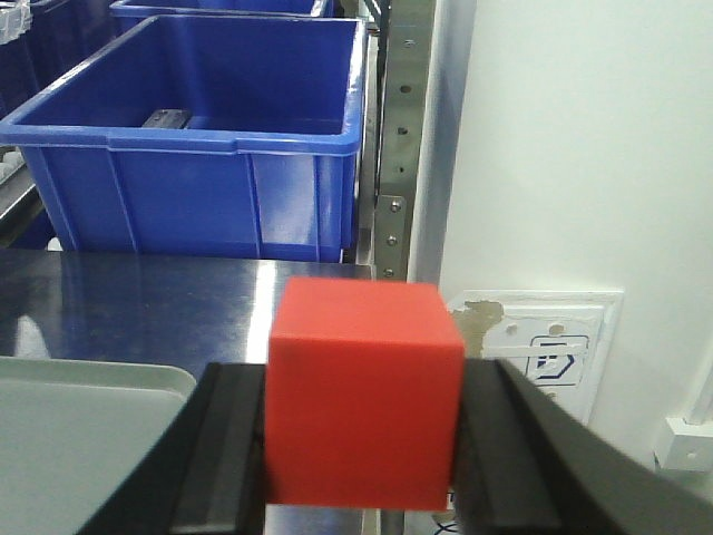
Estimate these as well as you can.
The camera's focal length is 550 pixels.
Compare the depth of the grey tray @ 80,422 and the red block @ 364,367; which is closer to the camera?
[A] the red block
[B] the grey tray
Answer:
A
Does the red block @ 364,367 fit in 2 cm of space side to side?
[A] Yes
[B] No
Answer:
B
